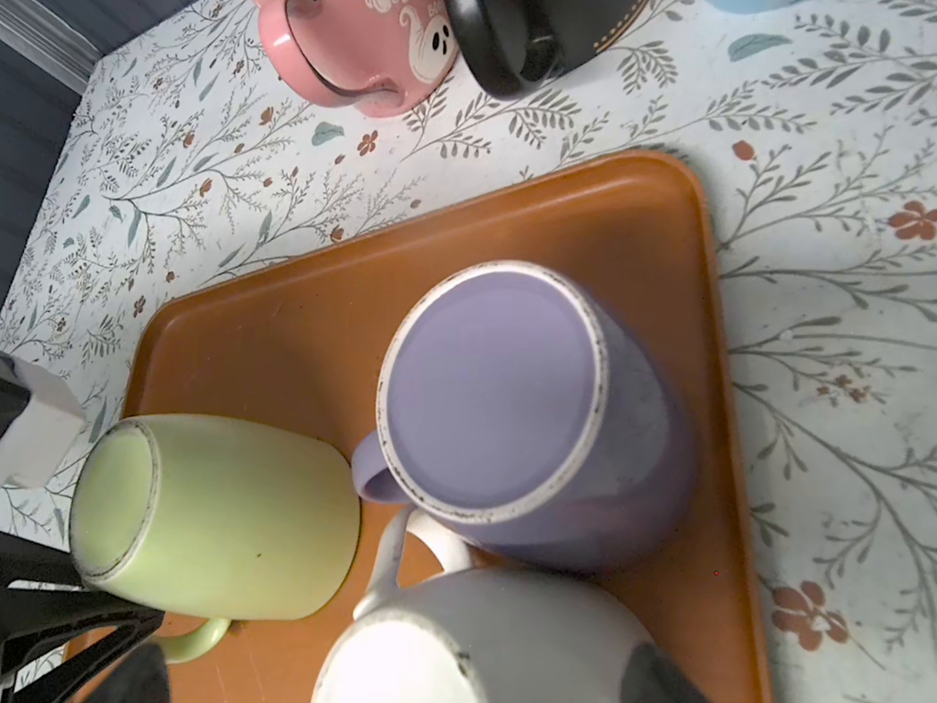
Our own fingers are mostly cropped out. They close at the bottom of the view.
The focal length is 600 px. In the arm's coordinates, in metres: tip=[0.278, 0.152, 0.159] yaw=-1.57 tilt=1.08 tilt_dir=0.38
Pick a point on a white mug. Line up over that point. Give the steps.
White mug: pixel (544, 647)
Spot straight below the gripper: (541, 675)
Gap right in the image ~ -0.002 m
Gap up in the image ~ 0.006 m
Image right, in the arm's axes = (cos(yaw), sin(yaw)) = (cos(-1.57), sin(-1.57)) = (0.001, -1.000)
Image up, in the arm's axes = (-sin(yaw), cos(yaw)) = (1.000, 0.001)
Move = gap right * image right + gap up * image up = -0.002 * (0.001, -1.000) + 0.006 * (1.000, 0.001) = (0.006, 0.002) m
Target = tip + move = (0.278, 0.152) + (0.006, 0.002) = (0.284, 0.154) m
Length of the move = sqrt(0.006**2 + 0.002**2) = 0.006 m
Lined up before the move (within 0.02 m)? 0.006 < 0.02, so yes
